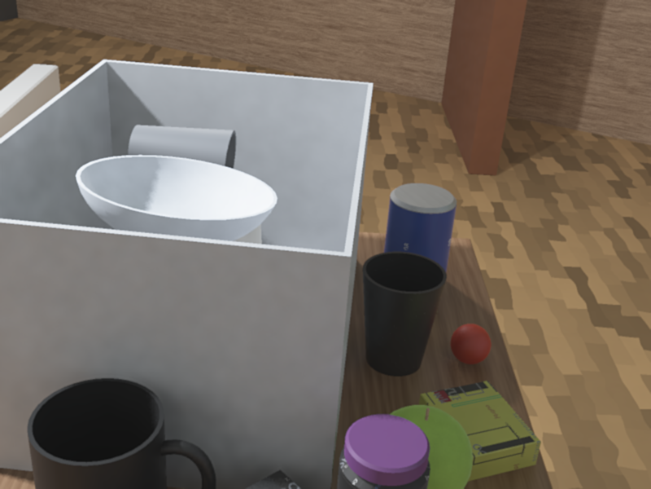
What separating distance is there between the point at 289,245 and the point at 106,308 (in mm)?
430

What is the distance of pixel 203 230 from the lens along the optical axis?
626 millimetres

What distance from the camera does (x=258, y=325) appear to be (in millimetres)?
549

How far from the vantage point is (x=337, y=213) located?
3.091ft

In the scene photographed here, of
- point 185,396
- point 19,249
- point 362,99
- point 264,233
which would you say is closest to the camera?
point 19,249

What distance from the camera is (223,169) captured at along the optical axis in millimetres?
764

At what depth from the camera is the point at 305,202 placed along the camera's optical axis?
93.9 cm

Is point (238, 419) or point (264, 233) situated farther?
point (264, 233)

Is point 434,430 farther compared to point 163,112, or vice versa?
point 163,112

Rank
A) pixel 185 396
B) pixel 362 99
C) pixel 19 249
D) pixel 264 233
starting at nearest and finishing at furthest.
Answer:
pixel 19 249
pixel 185 396
pixel 362 99
pixel 264 233

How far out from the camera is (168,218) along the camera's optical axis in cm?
61.2

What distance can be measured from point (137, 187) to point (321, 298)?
11.20 inches

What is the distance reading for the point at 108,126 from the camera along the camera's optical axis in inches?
35.84

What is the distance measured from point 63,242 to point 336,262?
0.18 metres

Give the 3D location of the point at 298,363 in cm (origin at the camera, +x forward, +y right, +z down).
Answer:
(56.1, -1.9, 8.4)

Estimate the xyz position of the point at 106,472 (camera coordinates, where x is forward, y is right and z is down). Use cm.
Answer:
(50.5, -13.9, 14.4)

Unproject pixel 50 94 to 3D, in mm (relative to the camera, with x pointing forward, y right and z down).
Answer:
(2015, -696, -377)

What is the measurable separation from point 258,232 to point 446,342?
0.739 ft

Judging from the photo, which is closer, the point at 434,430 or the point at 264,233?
the point at 434,430

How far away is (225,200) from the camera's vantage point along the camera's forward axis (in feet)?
2.47

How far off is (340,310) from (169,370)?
0.445ft

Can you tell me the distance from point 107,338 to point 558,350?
1690 mm

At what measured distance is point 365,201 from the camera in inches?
110.49
